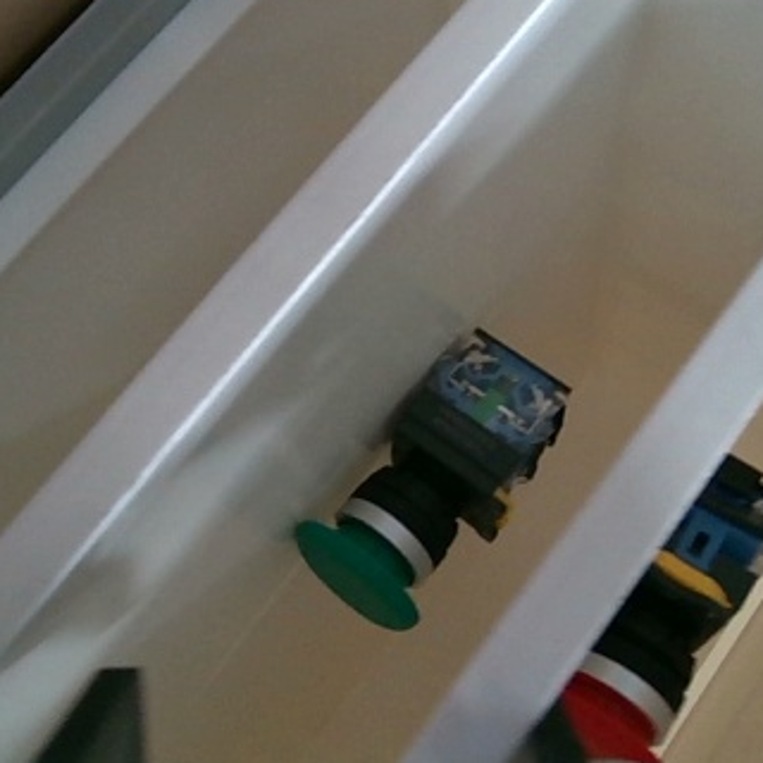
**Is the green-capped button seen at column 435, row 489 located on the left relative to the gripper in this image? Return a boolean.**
false

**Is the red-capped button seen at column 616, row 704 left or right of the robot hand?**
right

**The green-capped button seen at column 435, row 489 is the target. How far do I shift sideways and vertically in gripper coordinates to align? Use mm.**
right 24 millimetres, then up 21 millimetres

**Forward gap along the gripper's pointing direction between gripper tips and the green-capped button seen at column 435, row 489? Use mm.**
80 millimetres

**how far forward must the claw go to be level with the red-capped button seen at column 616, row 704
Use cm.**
3.2 centimetres

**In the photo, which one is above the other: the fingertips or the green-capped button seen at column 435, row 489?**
the green-capped button seen at column 435, row 489

